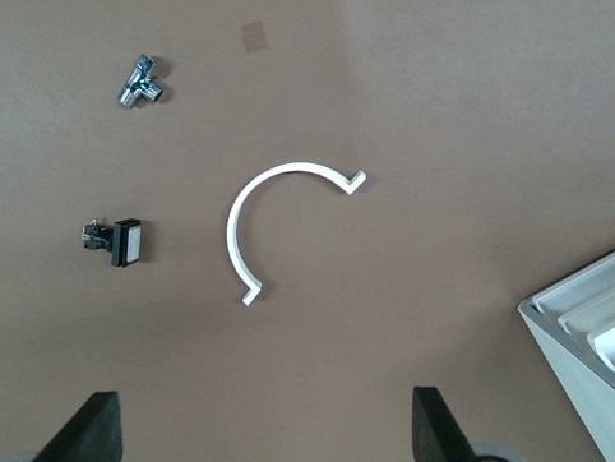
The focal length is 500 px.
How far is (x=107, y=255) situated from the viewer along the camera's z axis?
575 millimetres

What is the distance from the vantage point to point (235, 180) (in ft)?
1.83

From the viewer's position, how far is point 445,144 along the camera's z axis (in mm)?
550

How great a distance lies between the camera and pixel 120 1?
1.707 feet

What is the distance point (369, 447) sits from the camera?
621 mm

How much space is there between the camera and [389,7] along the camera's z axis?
52.1 centimetres

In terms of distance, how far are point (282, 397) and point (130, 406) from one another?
18.7 cm

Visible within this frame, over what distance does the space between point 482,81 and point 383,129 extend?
0.12 m

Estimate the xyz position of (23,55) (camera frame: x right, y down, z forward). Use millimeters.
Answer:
(-314, -194, 531)

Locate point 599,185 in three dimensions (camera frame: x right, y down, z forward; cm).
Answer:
(32.9, -5.1, 55.8)

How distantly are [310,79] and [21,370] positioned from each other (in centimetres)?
49.4

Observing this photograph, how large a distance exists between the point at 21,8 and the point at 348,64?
1.192 feet

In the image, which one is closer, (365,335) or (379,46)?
(379,46)

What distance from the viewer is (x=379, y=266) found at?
577 mm

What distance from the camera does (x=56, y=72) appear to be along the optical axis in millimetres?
535

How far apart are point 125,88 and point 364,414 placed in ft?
1.54

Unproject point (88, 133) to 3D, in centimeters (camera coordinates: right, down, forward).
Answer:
(-24.7, -11.0, 54.8)

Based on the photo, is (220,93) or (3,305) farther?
(3,305)

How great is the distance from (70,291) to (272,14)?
395mm

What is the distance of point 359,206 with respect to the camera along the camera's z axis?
56.3 cm

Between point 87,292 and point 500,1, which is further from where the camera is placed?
point 87,292
